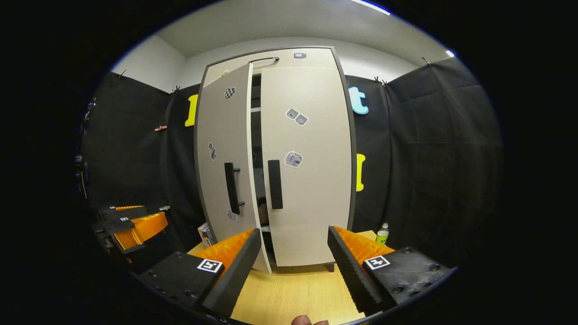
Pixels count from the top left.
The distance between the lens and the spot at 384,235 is 56.5 centimetres.
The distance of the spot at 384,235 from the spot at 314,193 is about 56.0 centimetres.
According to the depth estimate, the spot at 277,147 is 38.2 centimetres from the camera.
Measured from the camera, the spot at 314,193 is 40.2 centimetres away.
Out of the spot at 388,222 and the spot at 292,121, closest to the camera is the spot at 292,121.
